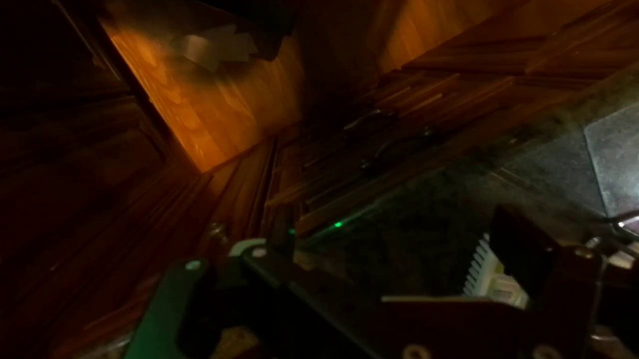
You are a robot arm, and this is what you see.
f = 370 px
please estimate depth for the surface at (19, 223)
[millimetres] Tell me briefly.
490 mm from the camera.

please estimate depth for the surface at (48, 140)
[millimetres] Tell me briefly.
637 mm from the camera.

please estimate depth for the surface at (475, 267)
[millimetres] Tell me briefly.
297 mm from the camera.

